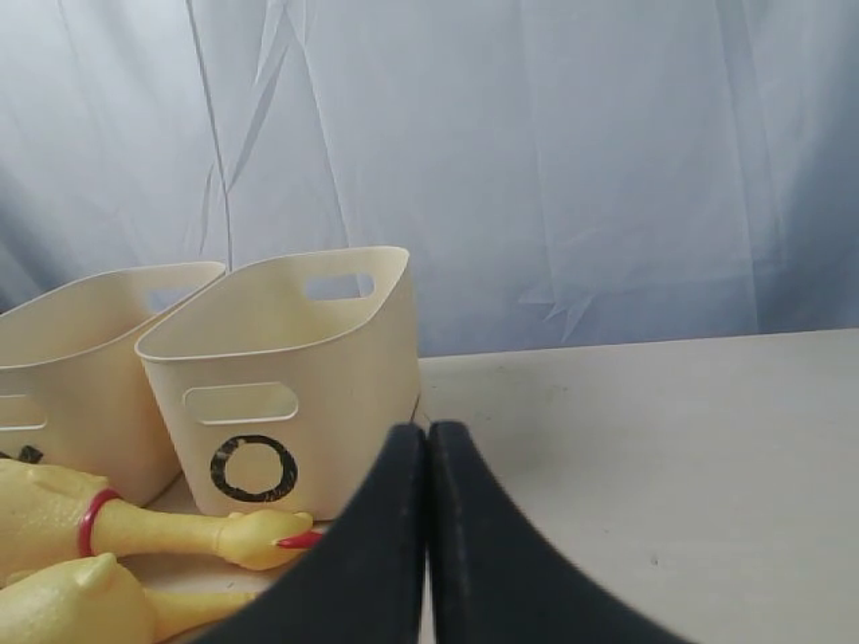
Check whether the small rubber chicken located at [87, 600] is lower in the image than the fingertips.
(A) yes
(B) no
A
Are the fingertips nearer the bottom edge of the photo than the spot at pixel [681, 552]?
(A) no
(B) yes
A
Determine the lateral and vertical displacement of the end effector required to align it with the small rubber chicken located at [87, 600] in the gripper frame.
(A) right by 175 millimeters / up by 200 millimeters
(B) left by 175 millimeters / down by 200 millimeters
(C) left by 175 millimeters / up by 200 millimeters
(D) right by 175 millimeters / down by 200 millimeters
B
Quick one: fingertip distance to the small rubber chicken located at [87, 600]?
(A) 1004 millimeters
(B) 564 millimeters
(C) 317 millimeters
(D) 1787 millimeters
C
